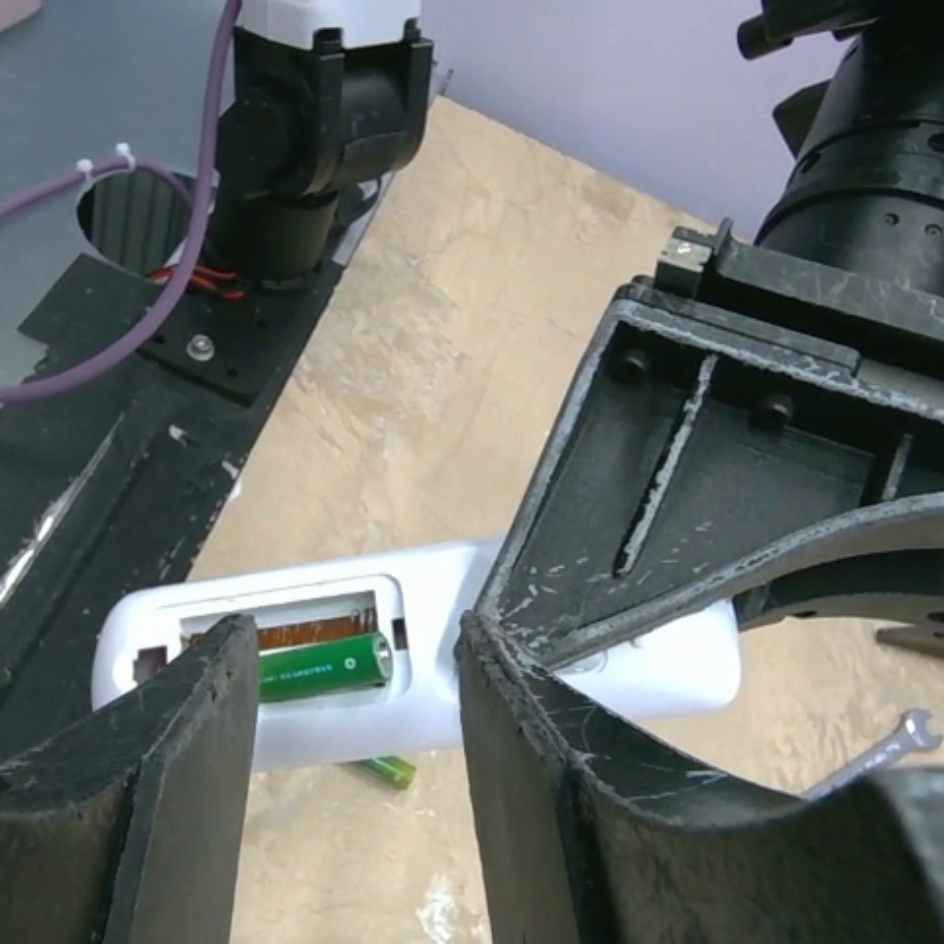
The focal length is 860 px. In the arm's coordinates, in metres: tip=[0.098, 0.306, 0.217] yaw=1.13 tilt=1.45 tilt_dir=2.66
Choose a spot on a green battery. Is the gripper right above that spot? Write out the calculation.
Green battery: pixel (315, 669)
Going straight down, the gripper lands at: (305, 713)
Gap right in the image ≈ 0.000 m
Gap up in the image ≈ 0.008 m
Image right, in the arm's axes = (cos(yaw), sin(yaw)) = (cos(1.13), sin(1.13)) = (0.427, 0.904)
Image up, in the arm's axes = (-sin(yaw), cos(yaw)) = (-0.904, 0.427)
Move = gap right * image right + gap up * image up = 0.000 * (0.427, 0.904) + 0.008 * (-0.904, 0.427) = (-0.007, 0.003) m
New position = tip + move = (0.098, 0.306) + (-0.007, 0.003) = (0.091, 0.309) m
Distance to move = sqrt((-0.007)^2 + 0.003^2) = 0.008 m
Lined up (within 0.02 m)? 0.008 < 0.02, so yes
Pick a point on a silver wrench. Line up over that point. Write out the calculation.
Silver wrench: pixel (913, 736)
Going straight down, the gripper lands at: (305, 713)
Gap right in the image ≈ 0.355 m
Gap up in the image ≈ 0.084 m, after correcting for the viewing angle (in raw pixels, the point is below the landing spot)
Image right, in the arm's axes = (cos(yaw), sin(yaw)) = (cos(1.13), sin(1.13)) = (0.427, 0.904)
Image up, in the arm's axes = (-sin(yaw), cos(yaw)) = (-0.904, 0.427)
Move = gap right * image right + gap up * image up = 0.355 * (0.427, 0.904) + 0.084 * (-0.904, 0.427) = (0.076, 0.357) m
New position = tip + move = (0.098, 0.306) + (0.076, 0.357) = (0.174, 0.663) m
Distance to move = sqrt(0.076^2 + 0.357^2) = 0.365 m
Lined up before moving (within 0.02 m)? 0.365 >= 0.02, so no
